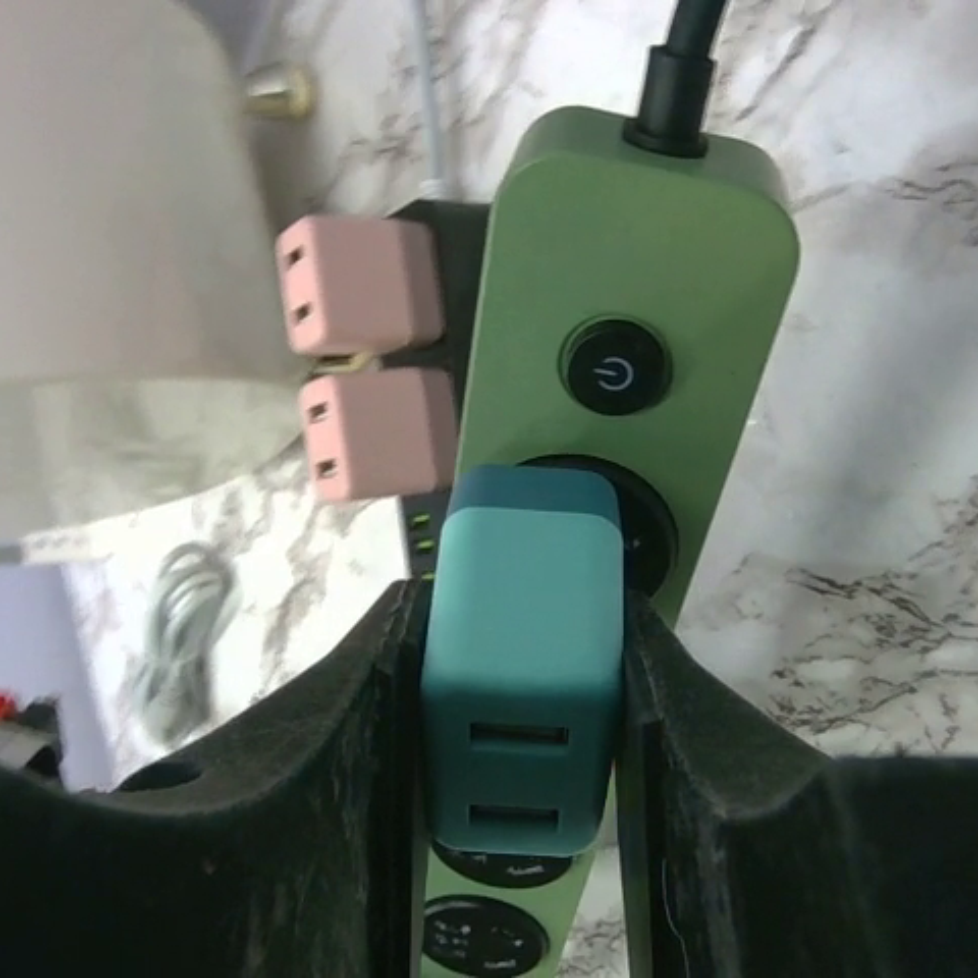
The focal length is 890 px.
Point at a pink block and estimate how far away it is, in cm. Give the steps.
Pixel: (357, 269)
Endpoints: (282, 293), (435, 274)
Span in pixels = √((435 − 282)² + (293 − 274)²) = 154 px
True span ≈ 5.0 cm
Depth = focal length × true span / span in pixels = 890 × 5.0 / 154 = 28.9 cm
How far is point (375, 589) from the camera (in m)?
0.420
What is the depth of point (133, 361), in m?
0.292
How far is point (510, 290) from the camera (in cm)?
12.5
